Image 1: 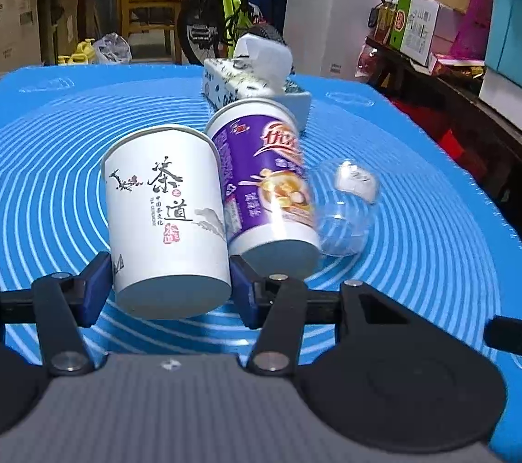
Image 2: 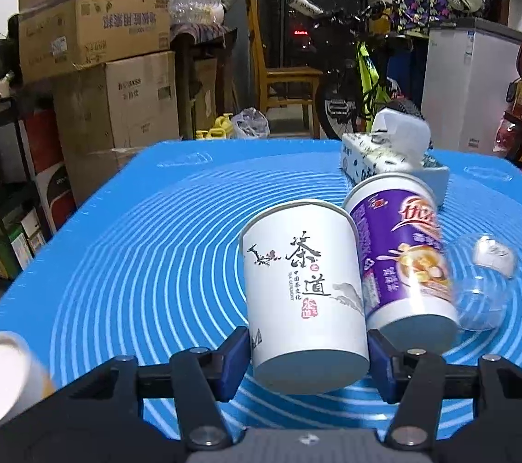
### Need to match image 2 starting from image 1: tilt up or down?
Up.

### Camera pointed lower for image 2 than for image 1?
No.

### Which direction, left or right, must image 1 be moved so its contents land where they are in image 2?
Right.

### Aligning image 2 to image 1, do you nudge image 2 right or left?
Left.

